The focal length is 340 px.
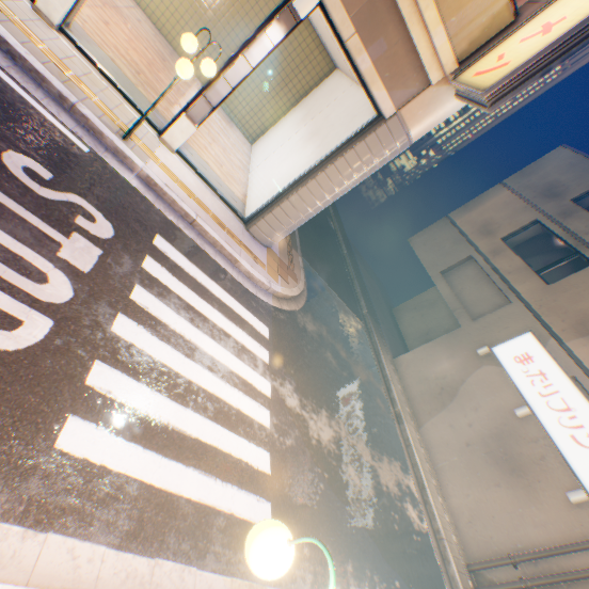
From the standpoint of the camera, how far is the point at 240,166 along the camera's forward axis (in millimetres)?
12153

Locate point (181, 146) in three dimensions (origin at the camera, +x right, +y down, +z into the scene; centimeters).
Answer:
(-288, -374, 873)

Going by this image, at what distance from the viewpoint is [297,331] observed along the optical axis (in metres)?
9.17

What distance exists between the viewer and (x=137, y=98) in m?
8.02

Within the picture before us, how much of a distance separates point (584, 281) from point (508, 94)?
10746mm

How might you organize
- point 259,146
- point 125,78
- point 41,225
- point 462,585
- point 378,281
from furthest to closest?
point 378,281
point 259,146
point 462,585
point 125,78
point 41,225

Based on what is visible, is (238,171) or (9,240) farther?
(238,171)

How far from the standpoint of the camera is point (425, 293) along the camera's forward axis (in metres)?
23.6

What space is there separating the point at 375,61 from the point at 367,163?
6.65ft

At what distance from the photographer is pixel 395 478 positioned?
9.45m

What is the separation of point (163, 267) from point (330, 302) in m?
8.38

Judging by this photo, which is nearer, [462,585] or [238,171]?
[462,585]

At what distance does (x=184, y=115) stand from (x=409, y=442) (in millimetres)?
11761

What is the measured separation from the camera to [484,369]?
13.4m

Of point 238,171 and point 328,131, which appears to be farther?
point 238,171

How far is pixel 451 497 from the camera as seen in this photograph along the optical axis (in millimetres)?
11391

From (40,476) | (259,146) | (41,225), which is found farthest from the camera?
(259,146)

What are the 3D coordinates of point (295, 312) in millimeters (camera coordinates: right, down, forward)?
(-4, 524, 9771)

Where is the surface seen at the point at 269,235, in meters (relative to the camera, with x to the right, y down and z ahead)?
(-0.71, -1.62, 9.51)

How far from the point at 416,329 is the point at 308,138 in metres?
15.4

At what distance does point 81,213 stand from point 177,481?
393cm

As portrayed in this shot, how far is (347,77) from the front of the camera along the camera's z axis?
38.7ft

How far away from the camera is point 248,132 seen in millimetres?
14811
